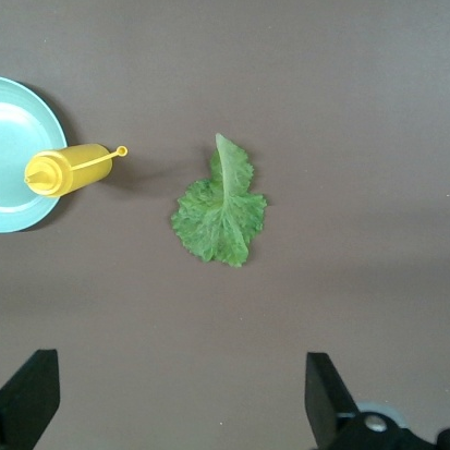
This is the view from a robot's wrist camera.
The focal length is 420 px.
1. Turning the photo upside down by flipping it top to bottom, on which side would the yellow squeeze bottle at (60, 171) appear, left or right?
Left.
2. If the arm must grab whichever item is horizontally nearer the left edge of the image, which does it take, the leaf or the yellow squeeze bottle at (60, 171)?
The yellow squeeze bottle.
